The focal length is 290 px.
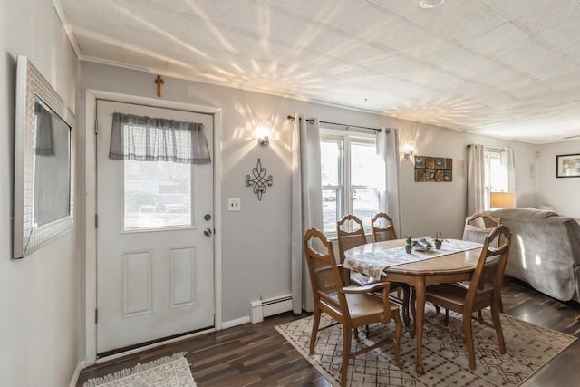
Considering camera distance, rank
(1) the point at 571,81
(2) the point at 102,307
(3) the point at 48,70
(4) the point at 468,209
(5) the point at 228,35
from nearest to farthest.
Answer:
(3) the point at 48,70
(5) the point at 228,35
(2) the point at 102,307
(1) the point at 571,81
(4) the point at 468,209

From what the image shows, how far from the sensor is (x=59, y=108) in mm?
1593

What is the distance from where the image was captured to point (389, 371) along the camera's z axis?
2.10m

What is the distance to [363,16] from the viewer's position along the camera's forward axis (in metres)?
1.75

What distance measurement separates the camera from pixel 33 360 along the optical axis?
1266 mm

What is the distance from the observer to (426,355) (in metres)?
2.29

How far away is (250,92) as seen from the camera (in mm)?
2973

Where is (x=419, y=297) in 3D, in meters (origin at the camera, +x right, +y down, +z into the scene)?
(0.93, 0.75, 2.09)

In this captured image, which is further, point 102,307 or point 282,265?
point 282,265

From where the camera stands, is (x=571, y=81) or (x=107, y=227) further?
(x=571, y=81)

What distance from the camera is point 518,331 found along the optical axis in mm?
2668

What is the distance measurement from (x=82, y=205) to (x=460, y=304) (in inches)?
118

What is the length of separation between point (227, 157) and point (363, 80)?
59.8 inches

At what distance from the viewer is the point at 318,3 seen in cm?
162

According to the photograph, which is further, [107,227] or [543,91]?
[543,91]

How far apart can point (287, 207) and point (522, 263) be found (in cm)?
313

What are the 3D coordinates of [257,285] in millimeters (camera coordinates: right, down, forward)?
(-334, 951, 3008)

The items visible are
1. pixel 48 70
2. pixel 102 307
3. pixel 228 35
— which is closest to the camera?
pixel 48 70

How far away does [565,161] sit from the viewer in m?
6.24

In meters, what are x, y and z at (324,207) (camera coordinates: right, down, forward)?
(0.44, 0.17, 3.65)

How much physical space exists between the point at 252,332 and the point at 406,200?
2863mm

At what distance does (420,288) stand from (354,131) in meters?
2.23

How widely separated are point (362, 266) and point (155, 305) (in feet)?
5.97
